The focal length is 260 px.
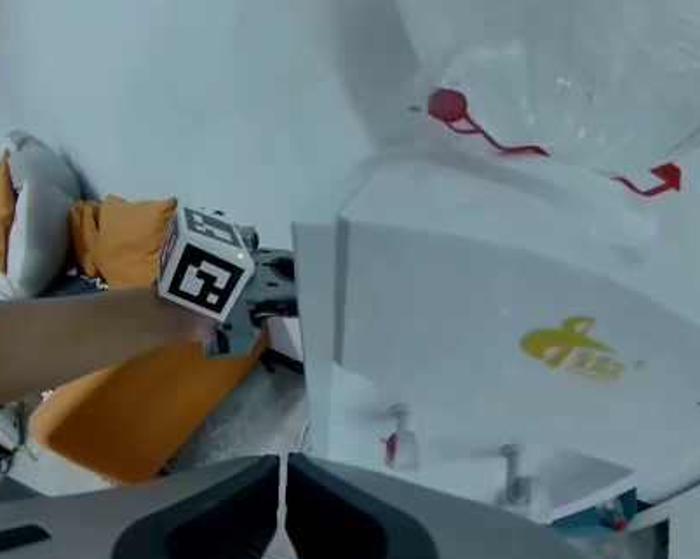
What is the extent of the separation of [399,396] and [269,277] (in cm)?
17.0

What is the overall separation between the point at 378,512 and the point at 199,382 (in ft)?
2.25

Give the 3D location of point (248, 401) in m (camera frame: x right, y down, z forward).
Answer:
(-0.354, 0.431, 0.814)

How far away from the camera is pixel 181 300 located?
0.646 ft

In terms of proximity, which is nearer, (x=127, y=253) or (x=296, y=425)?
(x=127, y=253)

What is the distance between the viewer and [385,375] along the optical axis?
0.15 m

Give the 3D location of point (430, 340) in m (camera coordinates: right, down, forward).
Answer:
(0.041, 0.029, 0.130)

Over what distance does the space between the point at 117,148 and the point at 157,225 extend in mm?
472

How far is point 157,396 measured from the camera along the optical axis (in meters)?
0.46

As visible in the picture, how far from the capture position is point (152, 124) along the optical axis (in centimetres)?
55.4

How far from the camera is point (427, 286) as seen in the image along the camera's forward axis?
116 millimetres

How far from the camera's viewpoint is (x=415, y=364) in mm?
143

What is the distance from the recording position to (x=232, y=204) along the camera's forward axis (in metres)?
0.62

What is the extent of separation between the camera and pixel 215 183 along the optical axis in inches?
23.75

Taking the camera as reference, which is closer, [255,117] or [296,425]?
[255,117]

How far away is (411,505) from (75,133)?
4.639ft
